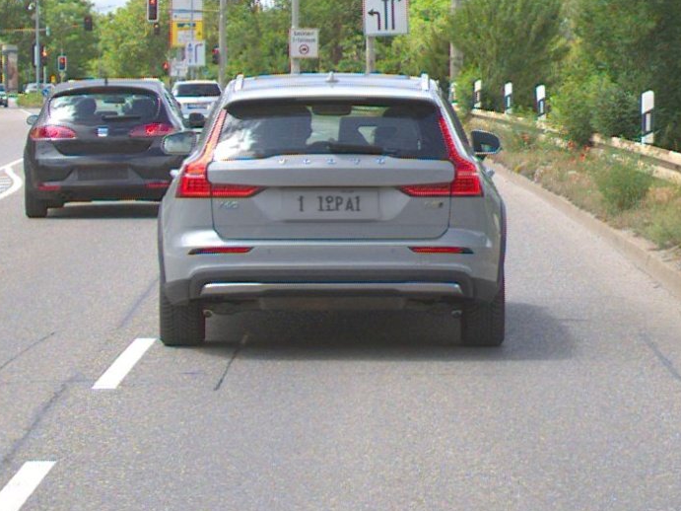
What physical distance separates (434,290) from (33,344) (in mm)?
3099

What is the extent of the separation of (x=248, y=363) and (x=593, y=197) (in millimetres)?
18692

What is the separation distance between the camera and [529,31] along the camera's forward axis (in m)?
67.4

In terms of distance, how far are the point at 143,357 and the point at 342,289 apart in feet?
6.17

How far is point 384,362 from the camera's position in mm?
17696

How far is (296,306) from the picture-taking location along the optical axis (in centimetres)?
1674

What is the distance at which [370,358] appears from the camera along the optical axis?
18.1 metres

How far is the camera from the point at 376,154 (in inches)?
729

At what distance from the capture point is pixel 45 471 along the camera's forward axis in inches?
509

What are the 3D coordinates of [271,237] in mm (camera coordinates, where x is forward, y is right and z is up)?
(16795, -343, 90)

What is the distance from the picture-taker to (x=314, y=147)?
17.7 m

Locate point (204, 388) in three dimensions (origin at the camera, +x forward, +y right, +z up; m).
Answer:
(16.40, -0.66, -0.64)

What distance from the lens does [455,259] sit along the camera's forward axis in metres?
16.7

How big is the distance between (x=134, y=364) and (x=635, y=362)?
2629 mm

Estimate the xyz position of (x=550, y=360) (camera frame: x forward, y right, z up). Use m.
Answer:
(17.90, 1.11, -0.55)

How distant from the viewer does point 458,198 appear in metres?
16.8
